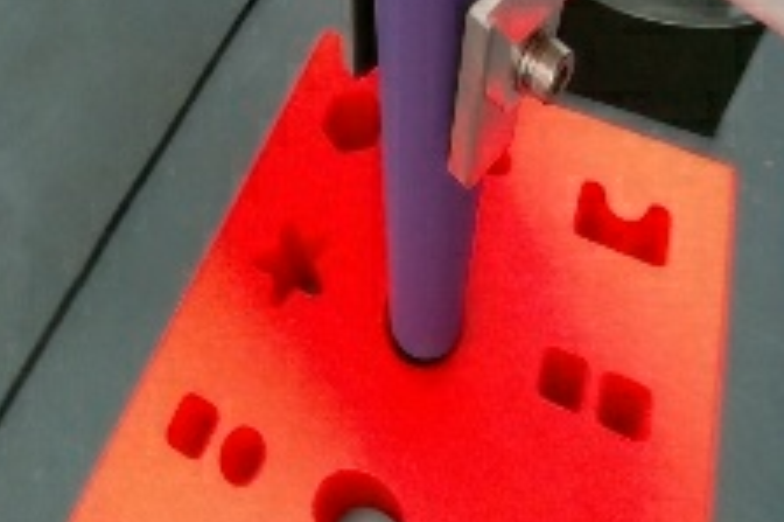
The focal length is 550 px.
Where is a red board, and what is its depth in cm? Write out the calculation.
Location: (565, 453)
Edge pixels: (179, 310), (713, 480)
Span in the image = sqrt((713 - 179)**2 + (480 - 310)**2) = 560 px
Actual span ~ 23.1 cm
Depth = focal length * actual span / span in the image = 550 * 23.1 / 560 = 22.7 cm
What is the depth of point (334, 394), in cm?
23.3
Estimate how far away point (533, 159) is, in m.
0.278
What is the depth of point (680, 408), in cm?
22.1
